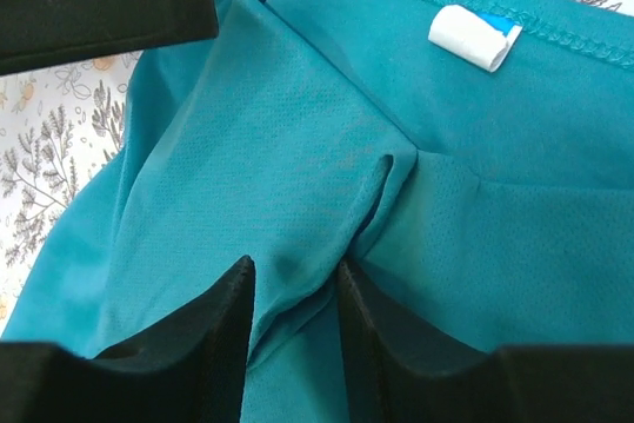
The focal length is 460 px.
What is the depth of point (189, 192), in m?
0.18
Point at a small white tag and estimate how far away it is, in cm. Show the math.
Position in the image: (482, 38)
Edge pixels: (436, 14), (509, 50)
Span in pixels = √((509 - 436)² + (50 - 14)²) = 81 px
Physical span ≈ 2.5 cm
Depth = focal length · physical span / span in pixels = 460 · 2.5 / 81 = 14.2 cm
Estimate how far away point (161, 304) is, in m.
0.18
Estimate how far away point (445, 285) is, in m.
0.13
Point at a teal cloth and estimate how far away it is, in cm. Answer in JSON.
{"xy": [504, 199], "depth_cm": 12.5}
